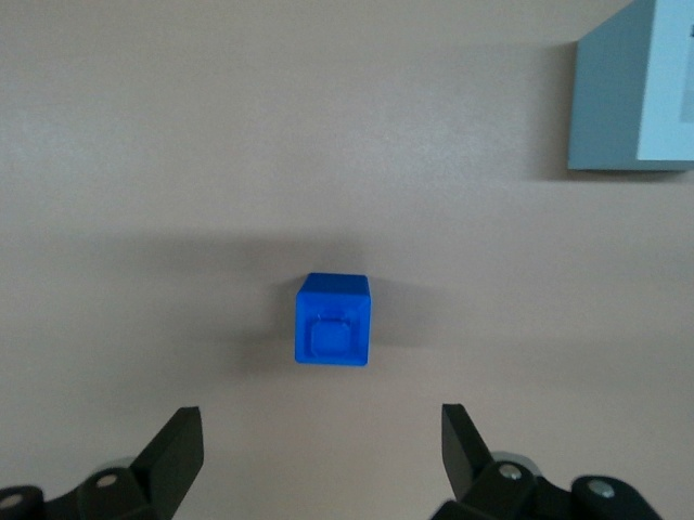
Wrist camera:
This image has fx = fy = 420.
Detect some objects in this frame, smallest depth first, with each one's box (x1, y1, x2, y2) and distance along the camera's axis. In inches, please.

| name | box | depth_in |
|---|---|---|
| light blue box | [568, 0, 694, 171] | 9.1 |
| blue cube | [295, 273, 371, 366] | 9.9 |

